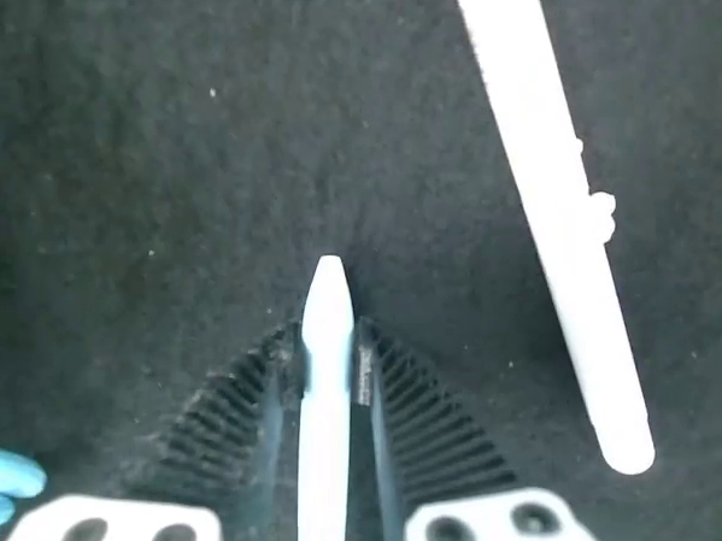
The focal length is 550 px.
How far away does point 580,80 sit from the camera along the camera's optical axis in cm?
10.7

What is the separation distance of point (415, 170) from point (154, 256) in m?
0.06

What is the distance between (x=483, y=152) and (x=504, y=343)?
4.6 centimetres

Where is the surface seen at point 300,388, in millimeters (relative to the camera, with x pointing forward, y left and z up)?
(124, 14, -27)

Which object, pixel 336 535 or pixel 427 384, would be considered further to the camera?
pixel 336 535

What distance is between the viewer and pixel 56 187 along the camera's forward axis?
0.12m

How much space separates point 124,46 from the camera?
0.351 ft

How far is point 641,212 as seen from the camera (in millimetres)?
117

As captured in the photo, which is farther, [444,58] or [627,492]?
[627,492]

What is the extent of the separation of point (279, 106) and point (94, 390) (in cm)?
8.5

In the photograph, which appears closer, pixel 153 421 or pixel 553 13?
pixel 553 13

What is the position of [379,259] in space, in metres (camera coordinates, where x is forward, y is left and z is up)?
(0.122, -0.004, 0.002)

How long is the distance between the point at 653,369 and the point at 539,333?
0.03 m

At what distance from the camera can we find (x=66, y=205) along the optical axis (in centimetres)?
12.0

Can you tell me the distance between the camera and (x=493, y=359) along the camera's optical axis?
131mm

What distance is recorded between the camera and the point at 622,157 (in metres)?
0.11

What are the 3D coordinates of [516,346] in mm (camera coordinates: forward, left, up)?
(130, -37, -18)

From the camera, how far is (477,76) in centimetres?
10.7

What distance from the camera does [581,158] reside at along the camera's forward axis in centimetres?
11.3

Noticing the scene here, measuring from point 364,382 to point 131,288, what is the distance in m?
0.06

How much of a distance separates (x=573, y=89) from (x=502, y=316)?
51mm
